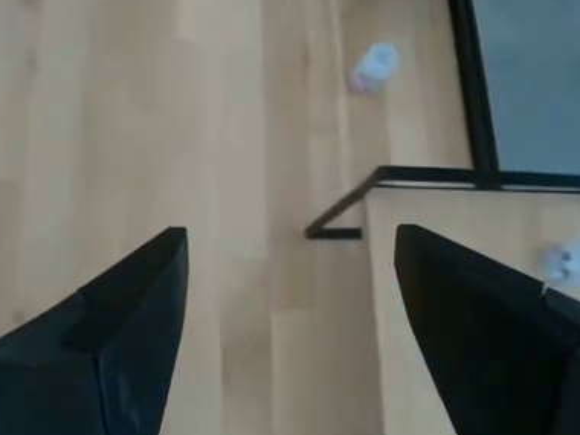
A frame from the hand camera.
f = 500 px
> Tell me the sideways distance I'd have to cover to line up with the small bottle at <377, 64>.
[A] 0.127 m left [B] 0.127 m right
[B] 0.127 m right
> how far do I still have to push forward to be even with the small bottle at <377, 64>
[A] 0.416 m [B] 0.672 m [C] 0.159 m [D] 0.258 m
[A] 0.416 m
